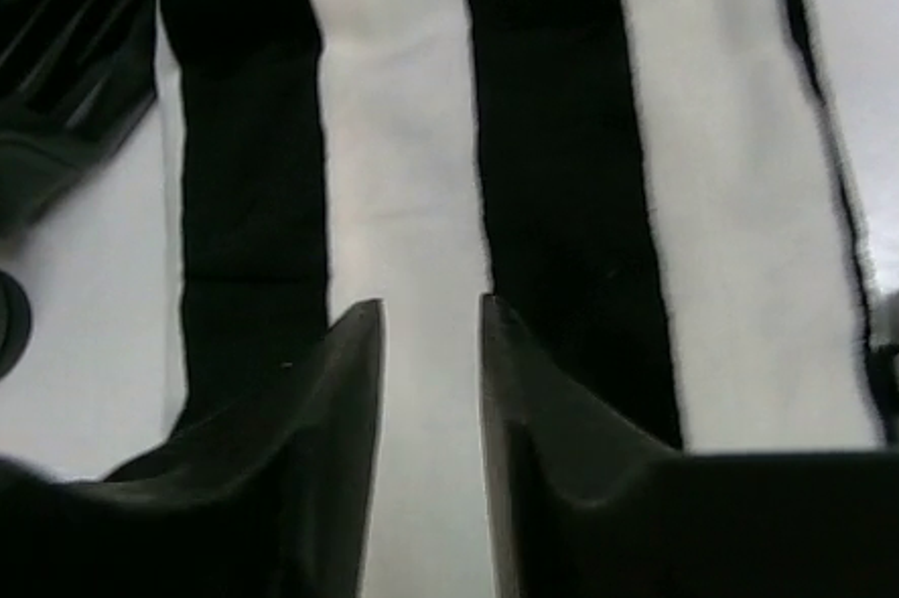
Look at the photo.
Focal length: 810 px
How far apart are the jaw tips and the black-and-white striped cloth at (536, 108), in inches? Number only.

5.8

